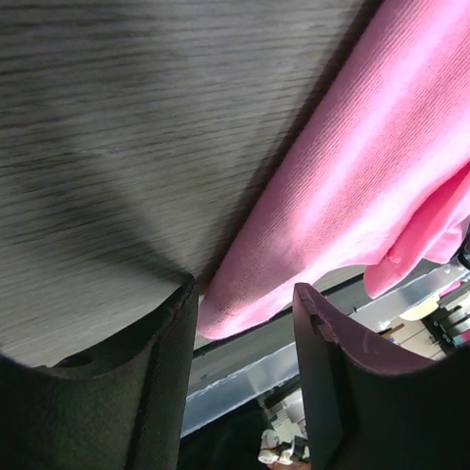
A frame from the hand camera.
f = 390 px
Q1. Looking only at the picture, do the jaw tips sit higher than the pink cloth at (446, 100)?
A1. No.

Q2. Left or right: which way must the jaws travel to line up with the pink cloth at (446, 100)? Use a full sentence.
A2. To bring the tool in line with the pink cloth at (446, 100), nudge it right.

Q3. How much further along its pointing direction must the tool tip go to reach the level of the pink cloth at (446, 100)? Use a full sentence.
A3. Only counting the approach direction, the pink cloth at (446, 100) is forward of the fingertip plane by 0.6 in.

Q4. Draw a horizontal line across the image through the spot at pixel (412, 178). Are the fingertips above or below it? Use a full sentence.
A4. The fingertips appear below the spot at pixel (412, 178) in the image.

